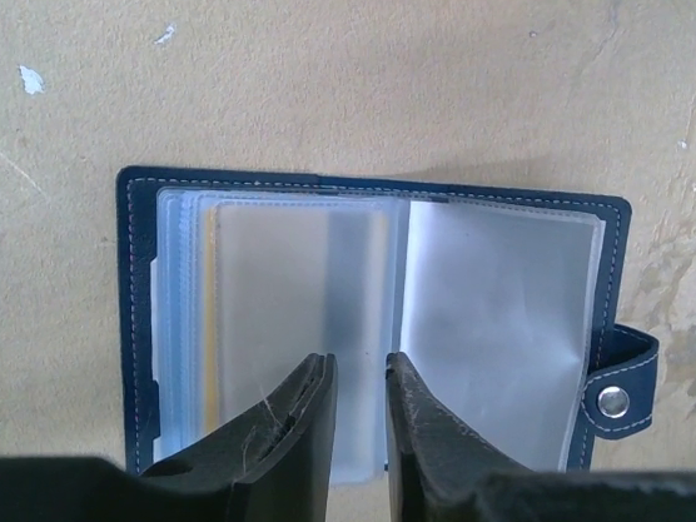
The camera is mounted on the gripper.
Q1. The card holder at column 487, row 299 is how far from the camera?
A1. 16.8 cm

Q2. The spot at column 588, row 322 is how far from the camera?
A2. 15.0 cm

Q3. The spot at column 602, row 63 is how far from the camera?
A3. 18.9 cm

Q4. The spot at column 546, row 55 is how far from the camera?
A4. 18.3 cm

Q5. The yellow card at column 210, row 308 is how far from the camera?
A5. 16.2 cm

